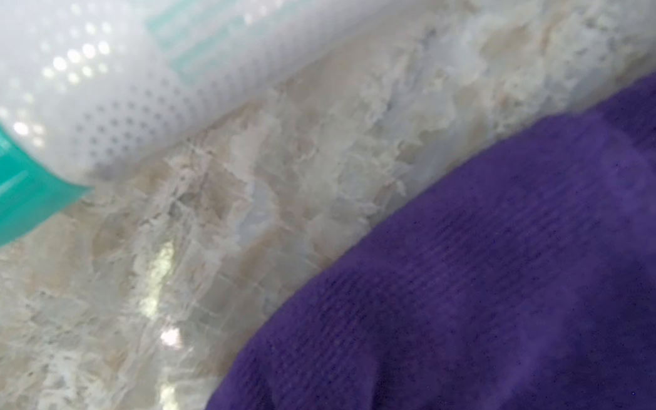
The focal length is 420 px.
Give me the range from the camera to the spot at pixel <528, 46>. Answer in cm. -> 8.3 centimetres.
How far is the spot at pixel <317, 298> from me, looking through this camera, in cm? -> 8.3 centimetres.
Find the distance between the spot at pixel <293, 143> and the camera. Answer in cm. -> 8.5 centimetres.
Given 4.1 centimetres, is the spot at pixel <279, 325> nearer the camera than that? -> No.
